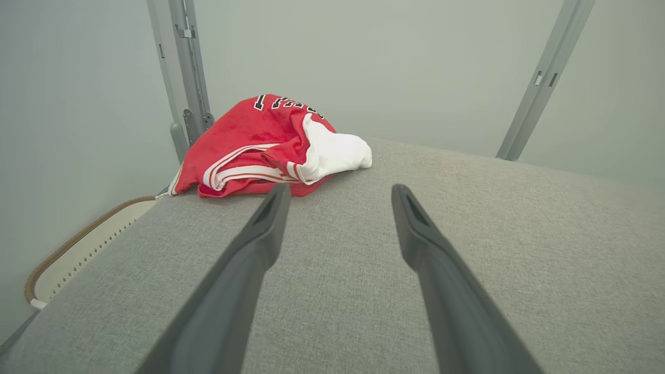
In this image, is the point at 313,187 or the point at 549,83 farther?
the point at 549,83

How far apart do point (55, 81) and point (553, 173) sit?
0.906 m

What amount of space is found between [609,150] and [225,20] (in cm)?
120.0

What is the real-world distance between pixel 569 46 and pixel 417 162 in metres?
0.588

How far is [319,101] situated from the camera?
0.803 m

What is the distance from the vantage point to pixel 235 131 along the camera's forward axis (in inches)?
14.54

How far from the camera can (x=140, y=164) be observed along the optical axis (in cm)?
65.3

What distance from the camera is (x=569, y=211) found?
0.332 metres

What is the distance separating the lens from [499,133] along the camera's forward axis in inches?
29.48

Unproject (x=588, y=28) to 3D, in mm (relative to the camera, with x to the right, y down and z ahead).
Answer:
(635, -374, 586)

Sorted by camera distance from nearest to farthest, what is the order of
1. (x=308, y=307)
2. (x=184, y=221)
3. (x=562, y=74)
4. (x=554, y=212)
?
(x=308, y=307) < (x=184, y=221) < (x=554, y=212) < (x=562, y=74)

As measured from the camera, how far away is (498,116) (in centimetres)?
72.6

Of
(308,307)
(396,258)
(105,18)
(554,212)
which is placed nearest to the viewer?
(308,307)

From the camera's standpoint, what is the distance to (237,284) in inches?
2.57

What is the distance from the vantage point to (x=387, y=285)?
22.8 centimetres

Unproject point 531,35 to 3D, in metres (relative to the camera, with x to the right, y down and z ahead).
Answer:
(0.499, -0.363, 0.613)

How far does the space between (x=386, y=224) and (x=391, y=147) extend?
0.727 ft

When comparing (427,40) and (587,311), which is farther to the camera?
(427,40)

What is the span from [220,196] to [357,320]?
202 millimetres

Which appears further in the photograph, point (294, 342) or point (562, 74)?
point (562, 74)

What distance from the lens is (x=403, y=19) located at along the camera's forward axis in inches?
25.65

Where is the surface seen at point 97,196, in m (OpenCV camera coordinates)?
(-0.519, 0.038, 0.540)

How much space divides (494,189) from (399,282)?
0.231m
